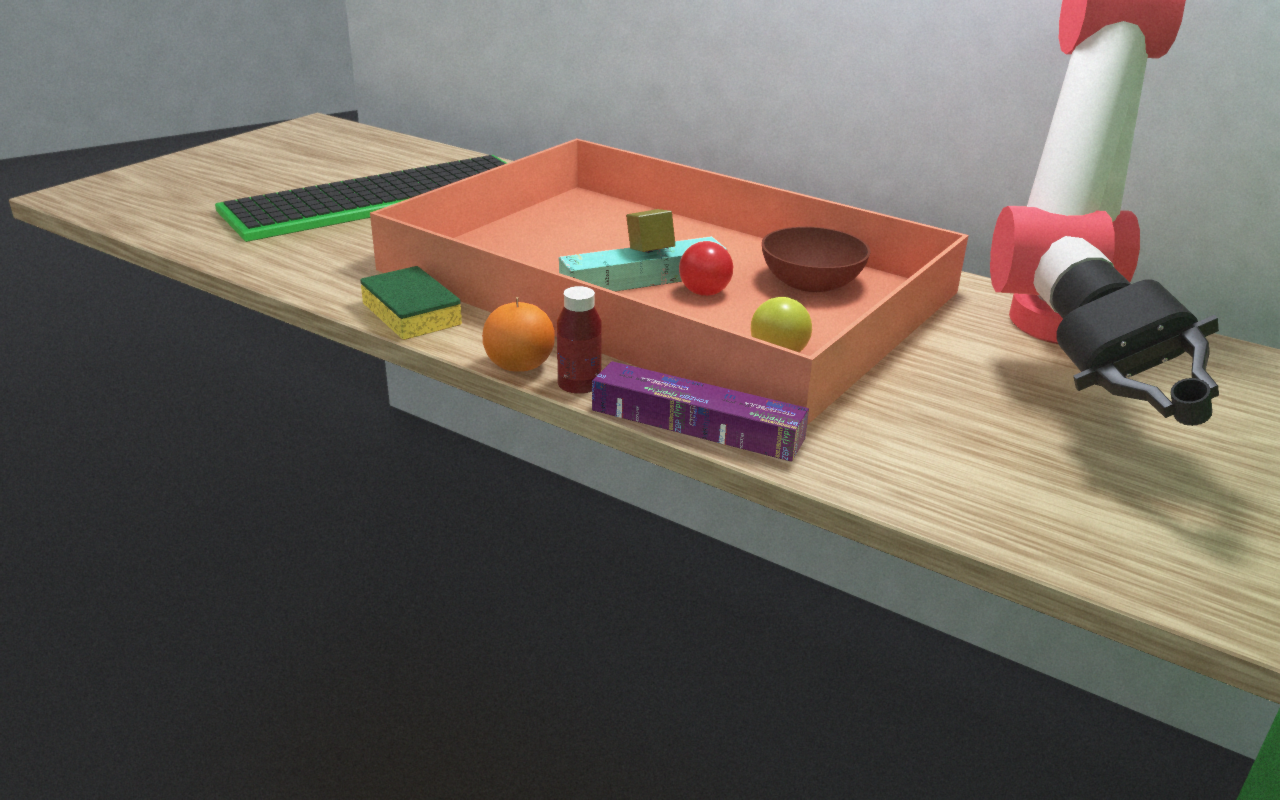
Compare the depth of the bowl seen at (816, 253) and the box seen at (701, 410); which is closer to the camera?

the box

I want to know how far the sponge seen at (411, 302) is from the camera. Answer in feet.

3.8 ft

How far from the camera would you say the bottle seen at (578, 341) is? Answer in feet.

3.4 ft

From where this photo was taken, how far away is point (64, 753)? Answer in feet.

4.9 ft

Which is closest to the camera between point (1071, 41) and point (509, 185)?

point (1071, 41)

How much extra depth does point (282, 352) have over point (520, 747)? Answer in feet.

3.3 ft

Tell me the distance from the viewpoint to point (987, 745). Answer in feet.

5.1 ft

